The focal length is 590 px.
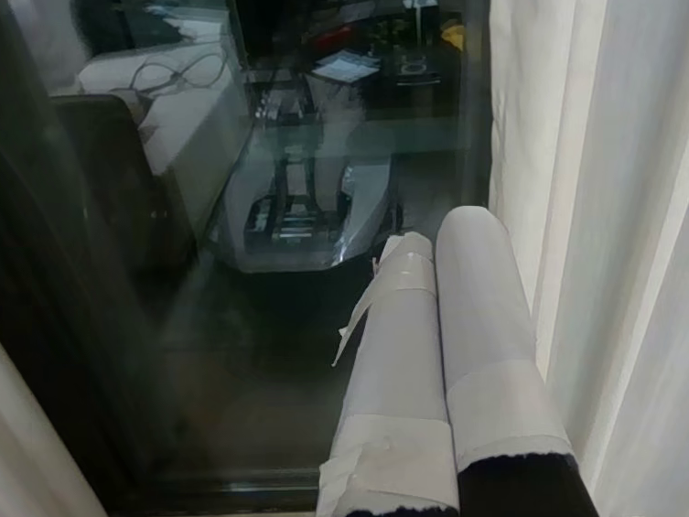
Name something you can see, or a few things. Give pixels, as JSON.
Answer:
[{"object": "door glass", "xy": [163, 320]}]

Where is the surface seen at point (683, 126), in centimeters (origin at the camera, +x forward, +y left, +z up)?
(50.2, -29.9, 11.6)

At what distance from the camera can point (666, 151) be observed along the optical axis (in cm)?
52.4

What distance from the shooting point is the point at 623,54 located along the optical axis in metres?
0.492

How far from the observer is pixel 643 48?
0.488m

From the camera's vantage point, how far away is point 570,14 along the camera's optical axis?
1.391 ft

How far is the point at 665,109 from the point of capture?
514 millimetres

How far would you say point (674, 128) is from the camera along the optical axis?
1.674ft

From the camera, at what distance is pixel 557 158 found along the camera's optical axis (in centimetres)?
49.3

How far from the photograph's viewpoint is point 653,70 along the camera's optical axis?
1.632 feet
